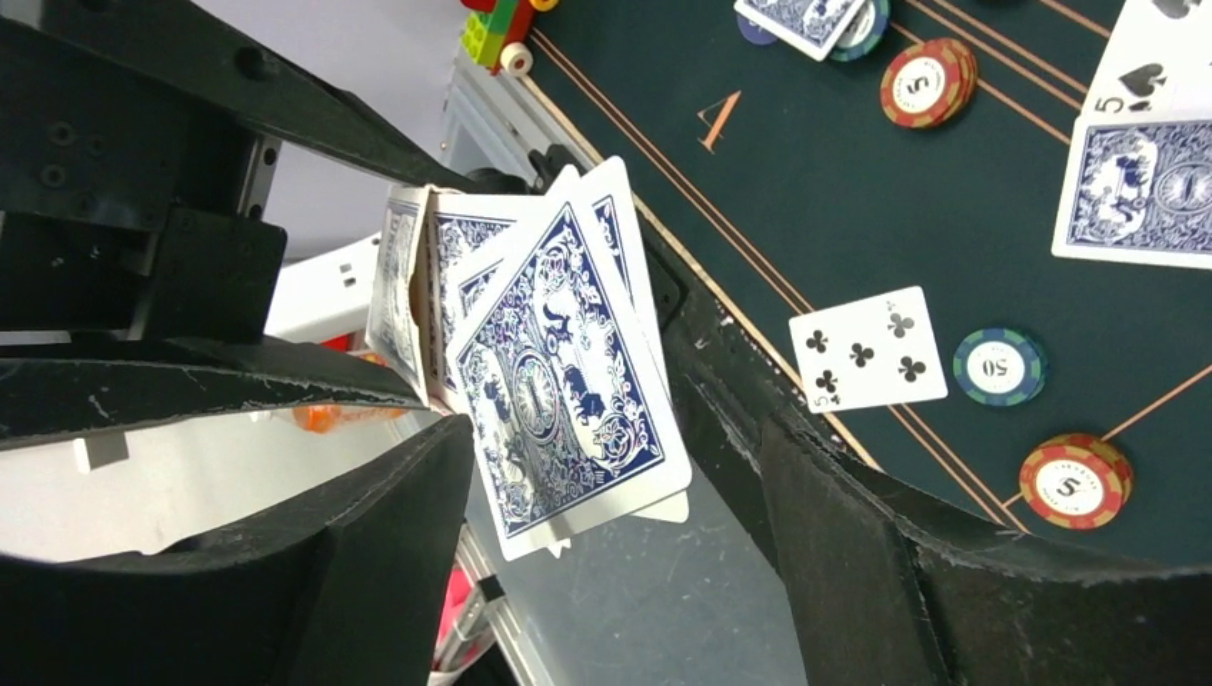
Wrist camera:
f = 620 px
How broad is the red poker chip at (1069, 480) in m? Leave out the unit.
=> 0.039
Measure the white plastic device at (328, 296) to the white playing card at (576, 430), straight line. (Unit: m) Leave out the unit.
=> 0.345
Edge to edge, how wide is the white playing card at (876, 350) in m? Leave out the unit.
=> 0.085
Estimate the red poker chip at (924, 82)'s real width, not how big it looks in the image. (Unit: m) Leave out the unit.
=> 0.040
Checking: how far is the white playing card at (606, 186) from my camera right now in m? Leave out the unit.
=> 0.116
